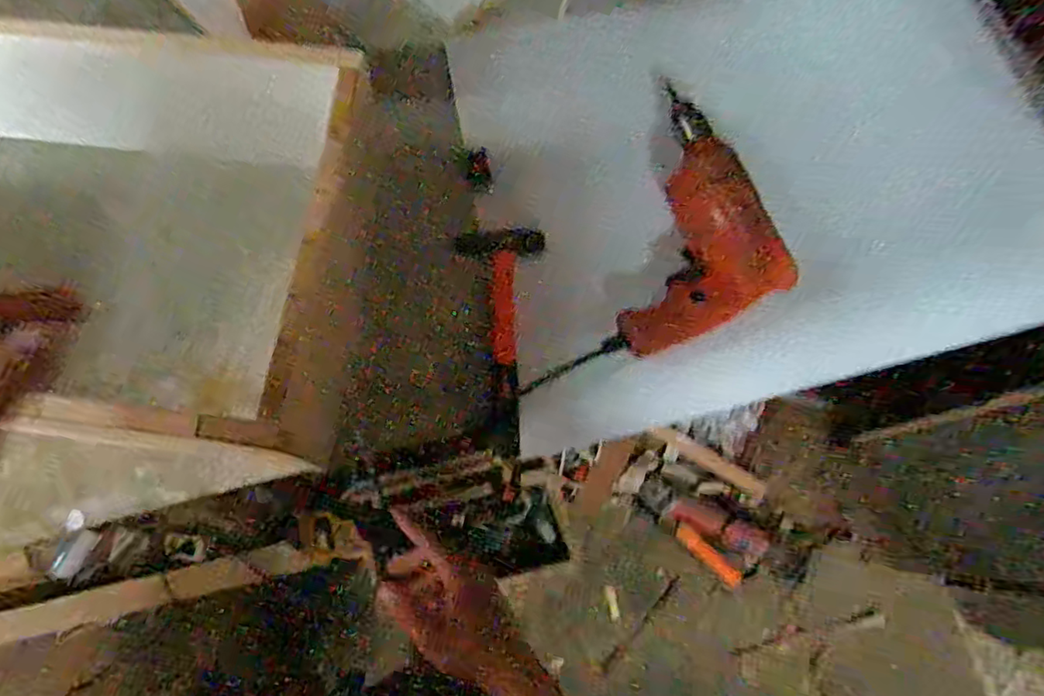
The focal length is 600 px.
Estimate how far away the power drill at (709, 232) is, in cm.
59.1
